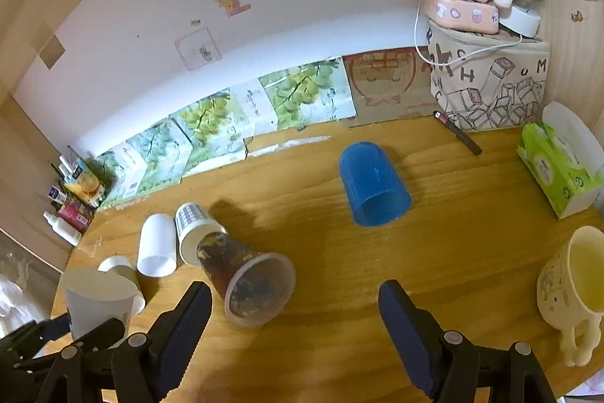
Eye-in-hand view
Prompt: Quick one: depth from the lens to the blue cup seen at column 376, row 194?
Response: 27.3 centimeters

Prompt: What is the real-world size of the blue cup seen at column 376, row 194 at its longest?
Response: 10.9 centimeters

